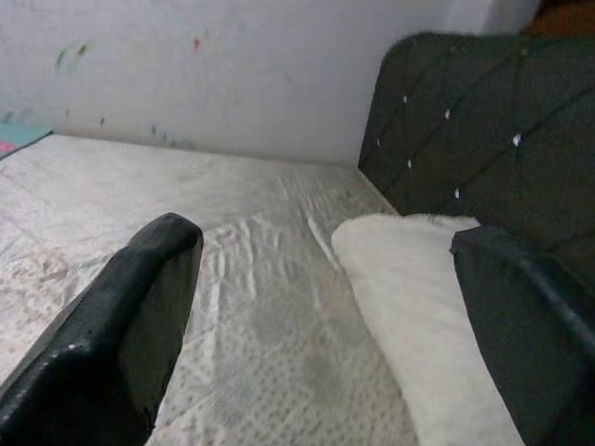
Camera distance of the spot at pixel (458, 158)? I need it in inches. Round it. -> 39in
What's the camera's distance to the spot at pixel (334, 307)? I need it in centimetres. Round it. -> 77cm
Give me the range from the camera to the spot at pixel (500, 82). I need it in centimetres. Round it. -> 87cm
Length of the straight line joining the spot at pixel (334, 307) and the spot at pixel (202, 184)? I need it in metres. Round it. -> 0.64m
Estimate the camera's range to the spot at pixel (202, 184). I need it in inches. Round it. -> 48in
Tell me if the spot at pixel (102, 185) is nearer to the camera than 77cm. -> no
